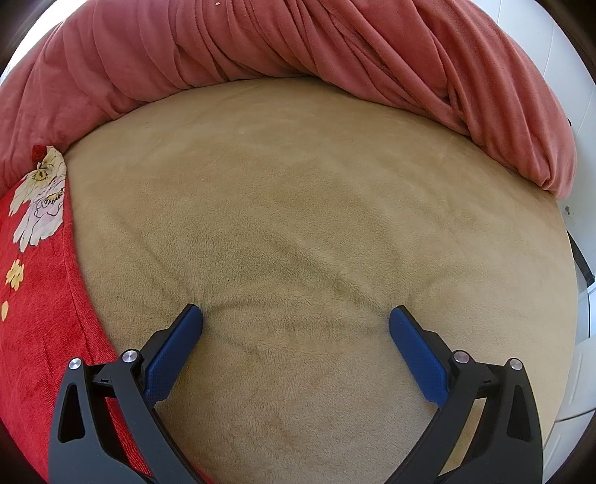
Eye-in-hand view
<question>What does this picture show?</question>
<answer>A two-fingered gripper with blue pads is held open over a tan, suede-like surface, with bunched pink fabric along the far edge and a red floral cloth on the left.</answer>
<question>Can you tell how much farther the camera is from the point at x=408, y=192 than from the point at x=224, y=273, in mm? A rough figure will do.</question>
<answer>About 32 mm</answer>
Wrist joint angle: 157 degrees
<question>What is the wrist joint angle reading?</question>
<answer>157 degrees</answer>
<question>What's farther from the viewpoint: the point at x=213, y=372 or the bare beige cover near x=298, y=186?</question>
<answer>The bare beige cover near x=298, y=186</answer>
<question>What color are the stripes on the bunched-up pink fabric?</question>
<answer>It has no stripes; it's plain pink.</answer>
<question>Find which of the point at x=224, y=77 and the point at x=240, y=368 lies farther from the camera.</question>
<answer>The point at x=224, y=77</answer>
